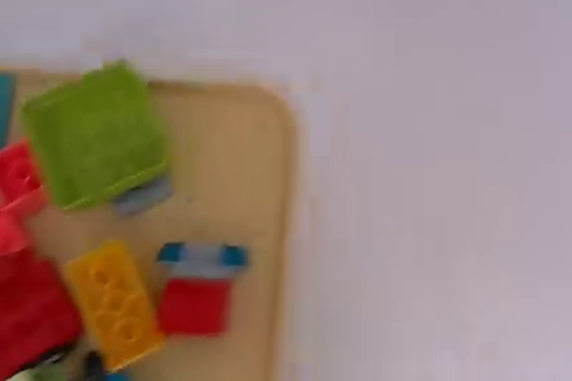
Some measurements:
> need width of the green block at column 99, row 138
6.5cm
> Please tell me the depth of the yellow-orange brick at column 117, row 302 as seen from the camera.
27.2cm
